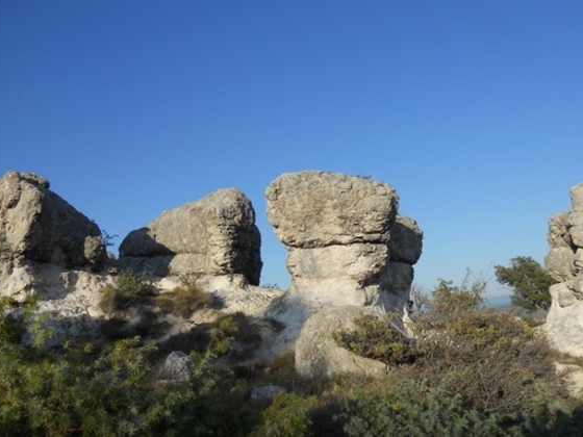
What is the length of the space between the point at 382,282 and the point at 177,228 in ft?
24.9

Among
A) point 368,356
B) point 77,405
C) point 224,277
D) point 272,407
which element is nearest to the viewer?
point 77,405

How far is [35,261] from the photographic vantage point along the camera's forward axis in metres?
15.6

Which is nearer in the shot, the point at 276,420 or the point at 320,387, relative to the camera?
the point at 276,420

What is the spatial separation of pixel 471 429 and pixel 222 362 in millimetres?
7371

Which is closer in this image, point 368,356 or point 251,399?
point 251,399

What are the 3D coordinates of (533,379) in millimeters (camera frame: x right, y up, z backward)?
(4211, -2801, -9530)

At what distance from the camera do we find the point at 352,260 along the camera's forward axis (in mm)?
14468

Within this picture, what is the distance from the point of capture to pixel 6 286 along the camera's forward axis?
14.4 meters

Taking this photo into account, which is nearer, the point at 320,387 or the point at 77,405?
the point at 77,405

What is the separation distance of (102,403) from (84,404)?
14 cm

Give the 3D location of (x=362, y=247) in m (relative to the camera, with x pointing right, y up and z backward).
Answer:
(1.86, -0.75, -14.48)

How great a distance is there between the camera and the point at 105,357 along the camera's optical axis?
17.8 ft

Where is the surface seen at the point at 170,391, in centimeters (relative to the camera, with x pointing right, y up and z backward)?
(-111, -159, -517)

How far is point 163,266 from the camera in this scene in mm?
18968

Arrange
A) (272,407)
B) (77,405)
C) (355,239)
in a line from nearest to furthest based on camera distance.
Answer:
1. (77,405)
2. (272,407)
3. (355,239)

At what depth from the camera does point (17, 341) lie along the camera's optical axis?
5.44 meters

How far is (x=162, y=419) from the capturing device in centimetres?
494

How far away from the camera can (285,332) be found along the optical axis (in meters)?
14.4

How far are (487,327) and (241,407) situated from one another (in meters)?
6.82

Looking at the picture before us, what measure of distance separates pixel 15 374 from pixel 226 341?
2.32 meters

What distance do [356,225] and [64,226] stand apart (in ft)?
27.9

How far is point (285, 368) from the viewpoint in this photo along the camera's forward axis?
11633 millimetres
